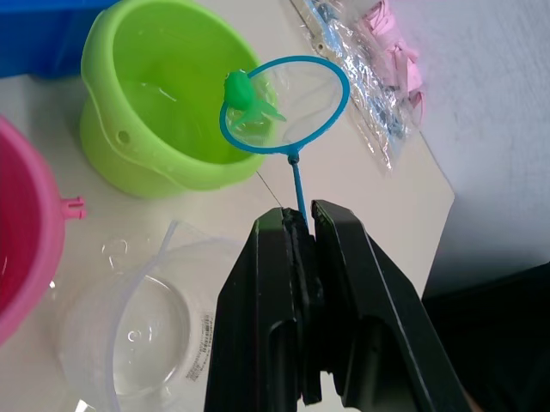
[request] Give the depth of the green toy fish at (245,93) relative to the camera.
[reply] Approximately 7.3 in
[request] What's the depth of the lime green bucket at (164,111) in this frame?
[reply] Approximately 10.0 in
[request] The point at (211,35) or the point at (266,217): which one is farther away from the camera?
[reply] The point at (211,35)
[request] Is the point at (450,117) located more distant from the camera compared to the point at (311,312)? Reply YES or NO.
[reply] YES
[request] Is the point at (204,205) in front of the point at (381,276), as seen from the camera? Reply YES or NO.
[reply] NO
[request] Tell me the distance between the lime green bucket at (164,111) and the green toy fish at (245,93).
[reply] Approximately 3.8 in
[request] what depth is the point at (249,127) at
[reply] Approximately 7.3 in
